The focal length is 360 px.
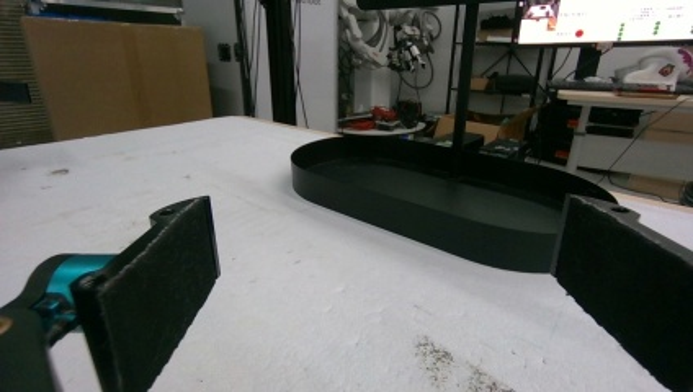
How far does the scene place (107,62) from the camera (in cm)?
163.2

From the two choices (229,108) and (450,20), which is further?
(450,20)

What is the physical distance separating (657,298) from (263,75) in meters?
1.703

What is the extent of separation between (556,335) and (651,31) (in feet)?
5.092

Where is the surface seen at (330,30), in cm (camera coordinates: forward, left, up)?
(240.4, 10.1, 112.3)

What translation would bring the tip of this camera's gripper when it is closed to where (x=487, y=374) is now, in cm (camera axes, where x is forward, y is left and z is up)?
(4.2, -5.3, -7.2)

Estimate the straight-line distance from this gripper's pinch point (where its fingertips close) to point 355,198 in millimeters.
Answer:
180

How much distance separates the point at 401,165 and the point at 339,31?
2503 millimetres

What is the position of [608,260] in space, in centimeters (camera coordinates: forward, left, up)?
(7.7, -5.7, -1.4)

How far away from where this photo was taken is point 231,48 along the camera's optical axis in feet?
6.745

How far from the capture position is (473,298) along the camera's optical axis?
0.663 feet

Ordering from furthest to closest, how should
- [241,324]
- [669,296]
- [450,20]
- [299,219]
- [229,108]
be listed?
1. [450,20]
2. [229,108]
3. [299,219]
4. [241,324]
5. [669,296]

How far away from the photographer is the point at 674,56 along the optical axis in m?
1.203

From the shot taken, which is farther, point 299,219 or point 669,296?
point 299,219

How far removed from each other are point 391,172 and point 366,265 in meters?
0.186

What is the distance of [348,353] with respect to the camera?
166mm

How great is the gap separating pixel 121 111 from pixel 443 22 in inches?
99.77

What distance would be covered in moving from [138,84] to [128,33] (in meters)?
0.228

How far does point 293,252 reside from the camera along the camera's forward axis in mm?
247

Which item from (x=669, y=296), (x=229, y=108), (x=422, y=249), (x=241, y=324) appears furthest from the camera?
(x=229, y=108)

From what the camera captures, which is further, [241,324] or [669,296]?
[241,324]

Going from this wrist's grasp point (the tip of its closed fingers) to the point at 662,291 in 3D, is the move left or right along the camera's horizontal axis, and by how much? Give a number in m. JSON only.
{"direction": "right", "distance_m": 0.049}

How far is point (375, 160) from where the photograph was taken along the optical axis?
17.15 inches

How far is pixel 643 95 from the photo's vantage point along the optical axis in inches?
47.24

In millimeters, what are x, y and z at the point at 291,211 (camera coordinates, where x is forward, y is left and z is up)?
(307, 47, -14)

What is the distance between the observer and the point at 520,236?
21.8 centimetres

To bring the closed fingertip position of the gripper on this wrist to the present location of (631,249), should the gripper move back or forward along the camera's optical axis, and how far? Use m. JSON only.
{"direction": "back", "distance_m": 0.041}
